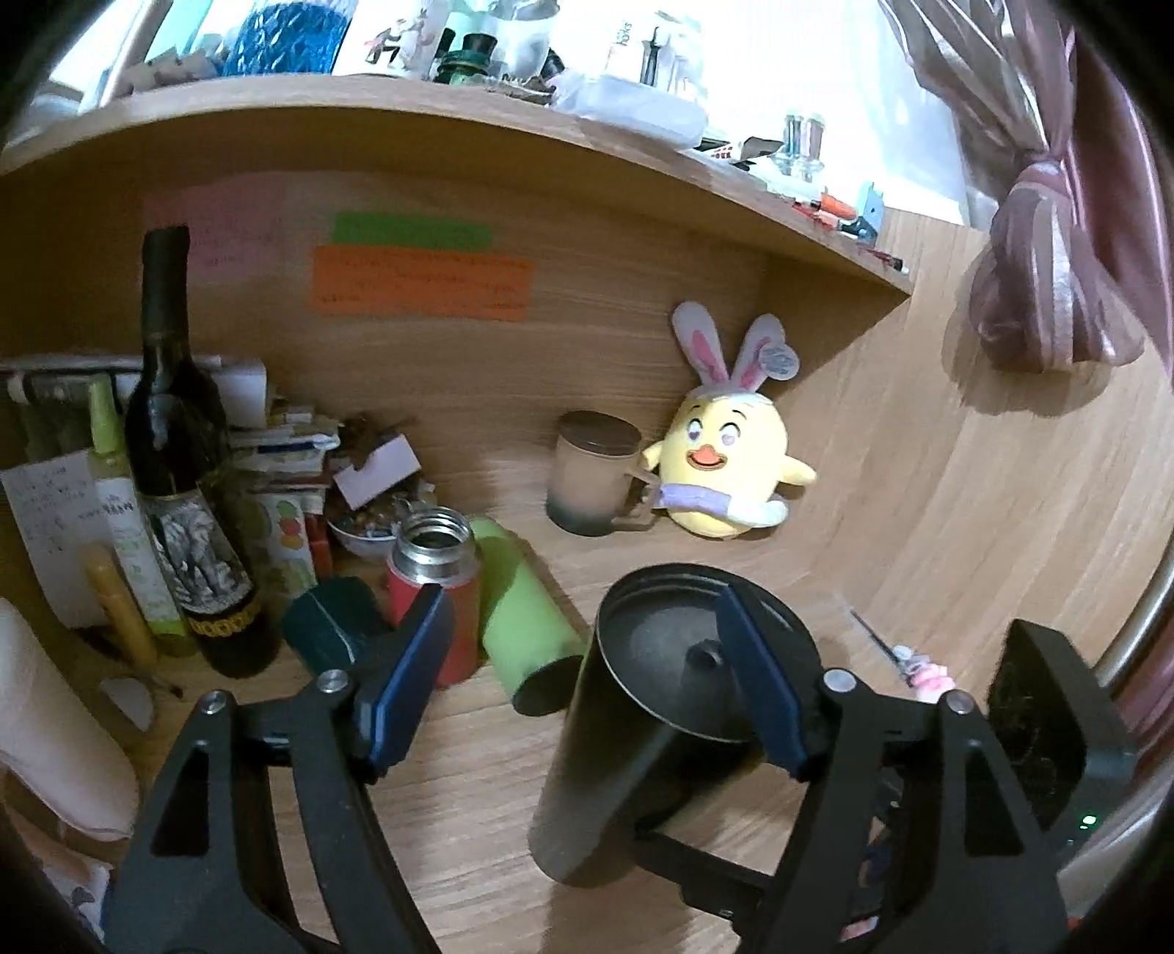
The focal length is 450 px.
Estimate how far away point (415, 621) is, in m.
0.09
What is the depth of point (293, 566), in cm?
30.2
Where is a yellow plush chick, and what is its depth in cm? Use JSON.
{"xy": [723, 461], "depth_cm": 47.9}
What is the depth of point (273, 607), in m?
0.28
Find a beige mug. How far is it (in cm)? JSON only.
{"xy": [596, 452], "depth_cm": 44.2}
